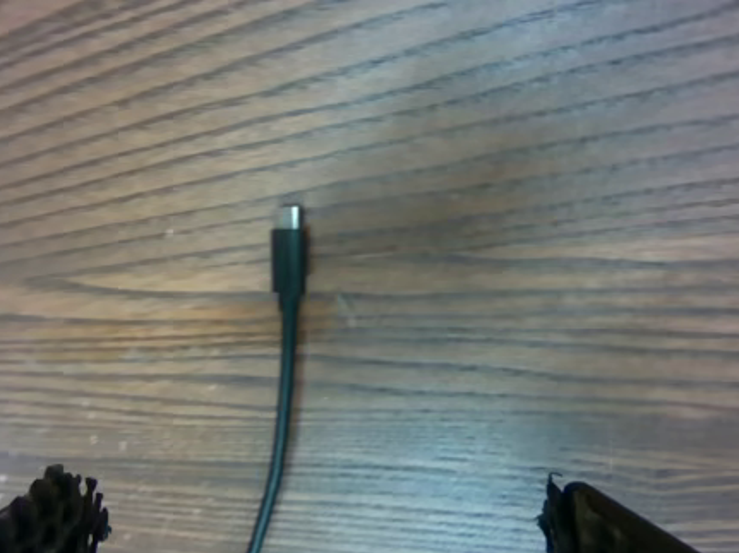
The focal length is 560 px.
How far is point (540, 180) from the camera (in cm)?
15.7
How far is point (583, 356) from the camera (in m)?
0.17
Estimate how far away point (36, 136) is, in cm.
18.8
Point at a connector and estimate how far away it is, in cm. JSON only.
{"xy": [290, 231], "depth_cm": 17.0}
